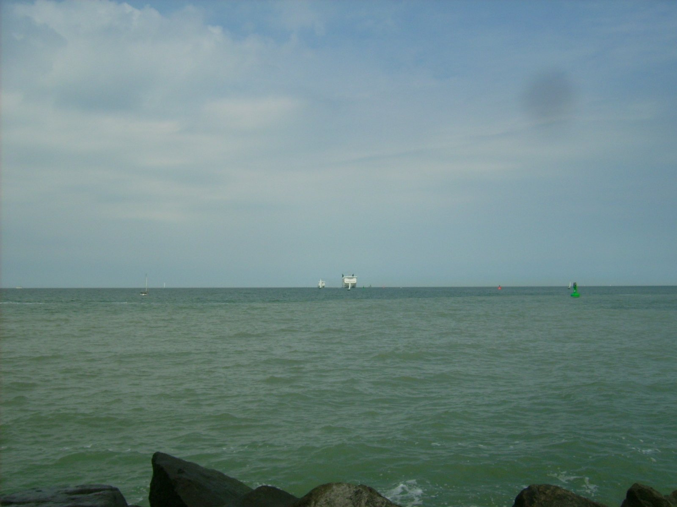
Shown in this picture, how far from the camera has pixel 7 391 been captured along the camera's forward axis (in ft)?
50.0

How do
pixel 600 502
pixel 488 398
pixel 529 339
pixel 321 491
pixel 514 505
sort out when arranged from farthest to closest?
1. pixel 529 339
2. pixel 488 398
3. pixel 600 502
4. pixel 514 505
5. pixel 321 491

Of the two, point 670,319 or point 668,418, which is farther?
point 670,319

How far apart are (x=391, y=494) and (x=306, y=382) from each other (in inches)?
328

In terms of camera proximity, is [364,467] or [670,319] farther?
[670,319]

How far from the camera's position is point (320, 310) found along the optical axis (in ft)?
199

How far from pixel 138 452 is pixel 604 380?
1344cm

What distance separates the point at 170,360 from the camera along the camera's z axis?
21.1 m

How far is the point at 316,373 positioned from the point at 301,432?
6.74 metres

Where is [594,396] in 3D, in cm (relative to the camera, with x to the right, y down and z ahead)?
(675, 377, 1418)

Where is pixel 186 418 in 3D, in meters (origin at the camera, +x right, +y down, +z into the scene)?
(-3.46, 3.76, 12.27)

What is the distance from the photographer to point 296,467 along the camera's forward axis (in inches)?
362

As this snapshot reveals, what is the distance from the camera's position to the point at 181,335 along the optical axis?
103 feet

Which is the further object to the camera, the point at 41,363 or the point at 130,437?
the point at 41,363

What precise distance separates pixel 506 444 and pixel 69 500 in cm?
749

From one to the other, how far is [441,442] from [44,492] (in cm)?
670

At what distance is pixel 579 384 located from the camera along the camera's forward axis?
51.5ft

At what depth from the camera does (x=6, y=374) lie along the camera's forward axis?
17.7 m

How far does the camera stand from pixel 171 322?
4209 cm

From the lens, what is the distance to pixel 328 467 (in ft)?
30.1

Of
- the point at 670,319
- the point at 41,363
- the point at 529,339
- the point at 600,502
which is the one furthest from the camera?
the point at 670,319

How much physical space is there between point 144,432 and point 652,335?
27.8 metres

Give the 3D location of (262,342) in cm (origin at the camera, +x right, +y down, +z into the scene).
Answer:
(-385, 451, 2706)
